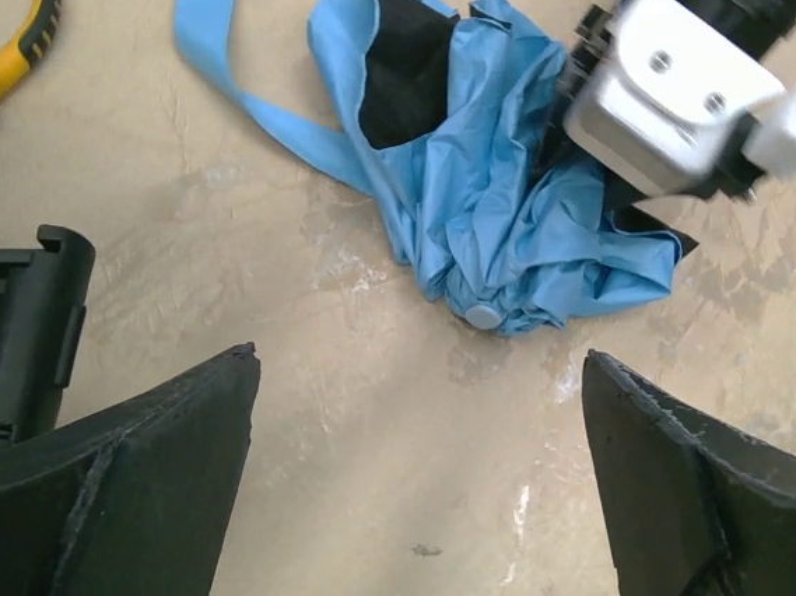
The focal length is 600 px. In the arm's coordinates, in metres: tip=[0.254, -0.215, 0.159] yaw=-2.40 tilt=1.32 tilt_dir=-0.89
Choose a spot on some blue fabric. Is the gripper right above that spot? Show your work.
Blue fabric: pixel (515, 252)
Where the gripper would land: (357, 460)
Offset right in the picture ≈ 0.059 m
Offset up in the picture ≈ 0.083 m
Picture right, in the arm's axes = (cos(yaw), sin(yaw)) = (cos(-2.40), sin(-2.40)) = (-0.737, -0.675)
Picture up, in the arm's axes = (-sin(yaw), cos(yaw)) = (0.675, -0.737)
Move = offset right × picture right + offset up × picture up = 0.059 × (-0.737, -0.675) + 0.083 × (0.675, -0.737) = (0.013, -0.101) m
Target = tip + move = (0.254, -0.215) + (0.013, -0.101) = (0.267, -0.316) m
Distance to move = √(0.013² + (-0.101)²) = 0.102 m
Lined up (within 0.02 m)? 0.102 ≥ 0.02, so no
